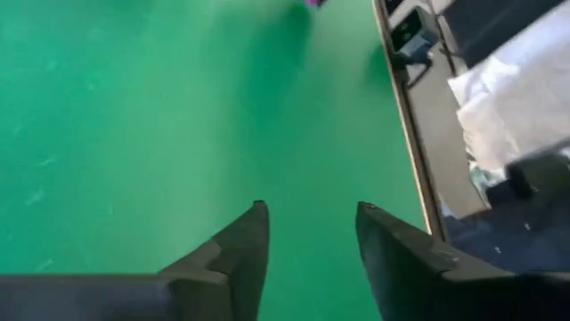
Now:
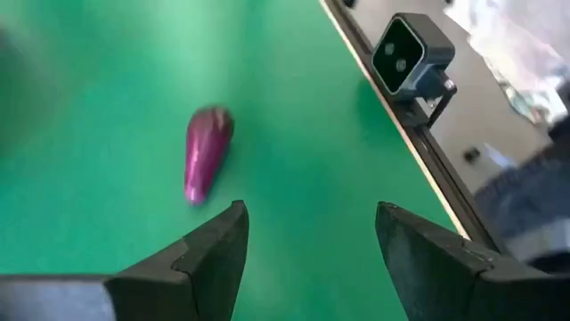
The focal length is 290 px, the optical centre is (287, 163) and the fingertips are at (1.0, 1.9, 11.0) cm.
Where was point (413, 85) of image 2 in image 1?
[409, 51]
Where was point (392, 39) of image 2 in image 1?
[407, 21]
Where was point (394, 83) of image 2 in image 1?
[398, 45]
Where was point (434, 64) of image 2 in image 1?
[426, 42]
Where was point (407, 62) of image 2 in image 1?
[411, 35]
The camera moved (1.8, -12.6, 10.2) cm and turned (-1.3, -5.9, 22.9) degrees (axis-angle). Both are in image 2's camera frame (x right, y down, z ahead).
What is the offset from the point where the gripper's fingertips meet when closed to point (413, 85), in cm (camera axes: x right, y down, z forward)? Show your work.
In image 1: (409, 51)
Lens distortion: small
With the camera's turn undone = (409, 51) rotated by (1.3, 5.9, -22.9) degrees = (388, -8)
Shift in y = -8 - 85 = -93 px
Pixels from centre = -8 - 163 = -171 px
Depth = (focal length * move down - pixels from centre * move ahead) / shift = (290 * (-12.6) - (-171) * 10.2) / (-93) = (-3654 - (-1744.2)) / (-93) = -1909.8 / (-93) = 20.5 cm
Right of the camera = (x - centre x) * depth / focal length = (413 - 287) * 20.5 / 290 = 8.9 cm
Down from the camera = (y - centre y) * depth / focal length = (85 - 163) * 20.5 / 290 = -5.5 cm
From the fingertips = (right, down, depth) - fingertips = (8.9, -5.5, 20.5) - (1.0, 1.9, 11.0) = (7.9, -7.4, 9.5) cm
Would closing now pinch that exact spot? no
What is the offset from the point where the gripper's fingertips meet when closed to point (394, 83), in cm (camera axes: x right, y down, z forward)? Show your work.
In image 1: (398, 45)
Lens distortion: small
With the camera's turn undone = (398, 45) rotated by (1.3, 5.9, -22.9) degrees = (374, -9)
Shift in y = -9 - 83 = -92 px
Pixels from centre = -9 - 163 = -172 px
Depth = (focal length * move down - pixels from centre * move ahead) / shift = (290 * (-12.6) - (-172) * 10.2) / (-92) = (-3654 - (-1754.4)) / (-92) = -1899.6 / (-92) = 20.6 cm
Right of the camera = (x - centre x) * depth / focal length = (394 - 287) * 20.6 / 290 = 7.6 cm
Down from the camera = (y - centre y) * depth / focal length = (83 - 163) * 20.6 / 290 = -5.7 cm
From the fingertips = (right, down, depth) - fingertips = (7.6, -5.7, 20.6) - (1.0, 1.9, 11.0) = (6.6, -7.6, 9.6) cm
Would closing now pinch that exact spot? no
